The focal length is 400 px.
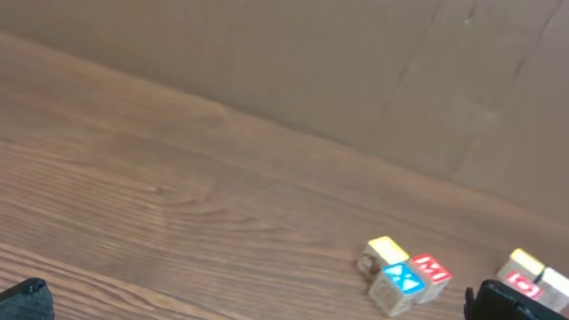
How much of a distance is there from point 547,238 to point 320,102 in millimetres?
378

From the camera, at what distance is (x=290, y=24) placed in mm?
566

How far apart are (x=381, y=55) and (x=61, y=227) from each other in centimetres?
46.1

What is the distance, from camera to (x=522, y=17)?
1.807 feet

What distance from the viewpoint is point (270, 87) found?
1.996ft

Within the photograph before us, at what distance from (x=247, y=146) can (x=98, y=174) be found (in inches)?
7.91

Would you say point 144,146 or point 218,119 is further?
point 218,119

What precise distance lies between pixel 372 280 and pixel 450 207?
0.25 metres

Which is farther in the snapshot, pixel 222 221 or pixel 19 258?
pixel 222 221

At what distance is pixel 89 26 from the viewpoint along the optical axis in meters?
0.58

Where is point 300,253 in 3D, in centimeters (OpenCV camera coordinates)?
(1.5, 8.8, 38.2)

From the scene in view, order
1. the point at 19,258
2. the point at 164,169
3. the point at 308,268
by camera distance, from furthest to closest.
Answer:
the point at 164,169, the point at 308,268, the point at 19,258

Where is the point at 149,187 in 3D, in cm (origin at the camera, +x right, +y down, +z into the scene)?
(-13.2, 2.7, 38.6)

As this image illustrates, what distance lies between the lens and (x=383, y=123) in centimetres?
62.5

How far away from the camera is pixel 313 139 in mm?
620

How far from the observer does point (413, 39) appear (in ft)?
1.86

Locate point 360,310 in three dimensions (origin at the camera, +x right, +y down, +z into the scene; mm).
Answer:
(63, 128, 346)

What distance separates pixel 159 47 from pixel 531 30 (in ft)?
1.70

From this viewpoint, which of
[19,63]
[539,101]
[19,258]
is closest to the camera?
[19,258]

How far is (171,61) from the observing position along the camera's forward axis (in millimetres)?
600

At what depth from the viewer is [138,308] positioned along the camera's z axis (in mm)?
272

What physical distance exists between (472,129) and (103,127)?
52.1cm

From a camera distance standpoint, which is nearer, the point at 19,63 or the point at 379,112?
the point at 19,63
